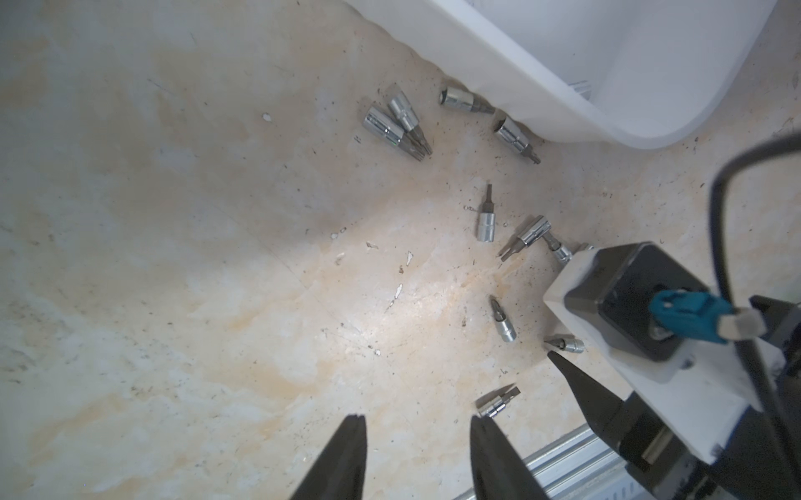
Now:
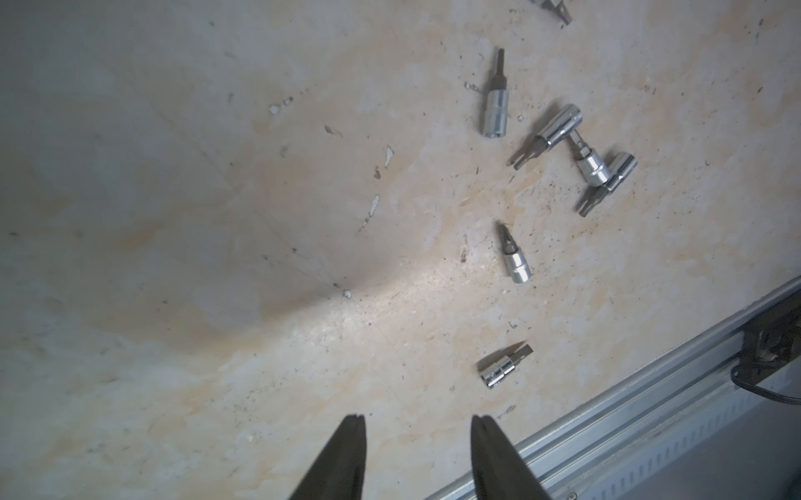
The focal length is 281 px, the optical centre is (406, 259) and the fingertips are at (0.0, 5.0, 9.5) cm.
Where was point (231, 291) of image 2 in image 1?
[298, 354]
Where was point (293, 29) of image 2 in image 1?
[348, 187]
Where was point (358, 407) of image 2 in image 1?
[382, 435]
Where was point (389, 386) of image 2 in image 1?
[407, 419]
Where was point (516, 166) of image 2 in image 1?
[502, 258]
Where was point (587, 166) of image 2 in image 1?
[558, 254]
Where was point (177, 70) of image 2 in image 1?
[276, 218]
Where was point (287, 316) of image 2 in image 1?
[335, 370]
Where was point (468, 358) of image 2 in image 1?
[468, 397]
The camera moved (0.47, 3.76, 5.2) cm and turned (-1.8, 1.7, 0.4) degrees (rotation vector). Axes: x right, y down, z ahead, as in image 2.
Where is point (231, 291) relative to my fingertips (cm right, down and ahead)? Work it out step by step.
Match in image 1: (298, 354)
Lens distortion: small
With the camera's turn undone = (298, 354) rotated by (1.8, -1.7, -0.4) degrees = (290, 346)
Shift in x = 290 - 231 = 59 px
Pixels from centre = 290 - 406 = -116 px
Depth = (focal length * move right - pixels from centre * move ahead) / shift = (281 * 0.47 - (-116) * 5.2) / 59 = (132.07 - (-603.2)) / 59 = 735.27 / 59 = 12.5 cm
Right of the camera = (x - centre x) * depth / focal length = (231 - 406) * 12.5 / 281 = -7.8 cm
Down from the camera = (y - centre y) * depth / focal length = (291 - 259) * 12.5 / 281 = 1.4 cm
From the fingertips = (right, down, depth) - fingertips = (-7.8, 1.4, 12.5) - (0.0, 5.0, 9.5) = (-7.8, -3.6, 3.0) cm
Is that point where the fingertips would close? no
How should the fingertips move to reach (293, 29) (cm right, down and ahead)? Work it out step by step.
Match in image 1: (348, 187)
Lens distortion: small
With the camera's turn undone = (348, 187) rotated by (1.8, -1.7, -0.4) degrees = (338, 177)
Shift in y = 177 - 29 = 148 px
Pixels from centre = 177 - 259 = -82 px
Depth = (focal length * move down - pixels from centre * move ahead) / shift = (281 * 3.76 - (-82) * 5.2) / 148 = (1056.56 - (-426.4)) / 148 = 1482.96 / 148 = 10.0 cm
Right of the camera ≈ -4.1 cm
Down from the camera ≈ -7.7 cm
From the fingertips = (right, down, depth) - fingertips = (-4.1, -7.7, 10.0) - (0.0, 5.0, 9.5) = (-4.1, -12.7, 0.5) cm
Is that point where the fingertips would close? no
